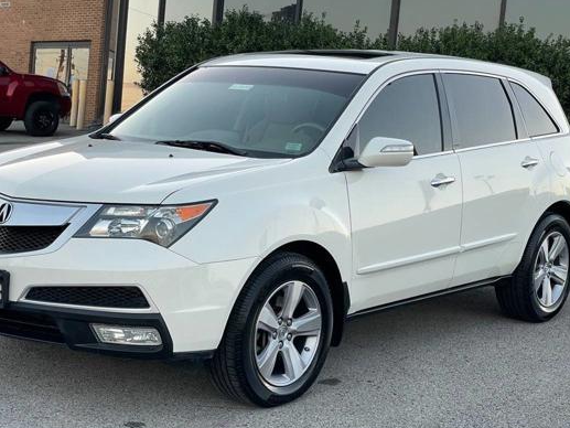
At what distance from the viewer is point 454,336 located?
6.09 metres

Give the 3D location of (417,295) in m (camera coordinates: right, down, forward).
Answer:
(0.75, 0.46, 5.43)

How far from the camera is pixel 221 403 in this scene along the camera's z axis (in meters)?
4.52

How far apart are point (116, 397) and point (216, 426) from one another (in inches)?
22.4

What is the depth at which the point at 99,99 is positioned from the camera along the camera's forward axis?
2385 cm

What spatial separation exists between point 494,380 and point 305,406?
120cm

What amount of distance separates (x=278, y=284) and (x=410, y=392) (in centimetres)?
101

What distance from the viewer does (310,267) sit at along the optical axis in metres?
4.56

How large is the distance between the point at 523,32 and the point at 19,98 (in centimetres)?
1019

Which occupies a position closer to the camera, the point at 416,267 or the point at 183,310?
the point at 183,310

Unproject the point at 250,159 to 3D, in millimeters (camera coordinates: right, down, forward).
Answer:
(-168, -268, 4673)

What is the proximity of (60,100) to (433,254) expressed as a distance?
54.0 ft

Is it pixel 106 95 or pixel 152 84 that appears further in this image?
pixel 106 95

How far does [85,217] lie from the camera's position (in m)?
4.07

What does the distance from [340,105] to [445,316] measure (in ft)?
7.17

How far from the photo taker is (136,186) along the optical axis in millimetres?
4172

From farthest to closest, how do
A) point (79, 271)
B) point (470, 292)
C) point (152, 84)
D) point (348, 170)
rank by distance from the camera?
point (152, 84) > point (470, 292) > point (348, 170) > point (79, 271)

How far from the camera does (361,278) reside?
492 cm

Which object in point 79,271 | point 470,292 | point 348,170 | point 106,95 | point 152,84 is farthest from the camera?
point 106,95

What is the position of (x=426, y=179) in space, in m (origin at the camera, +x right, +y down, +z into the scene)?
(0.79, -0.19, 5.33)

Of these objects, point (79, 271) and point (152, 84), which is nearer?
point (79, 271)

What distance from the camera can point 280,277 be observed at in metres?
4.40

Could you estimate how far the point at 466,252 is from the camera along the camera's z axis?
18.6 ft
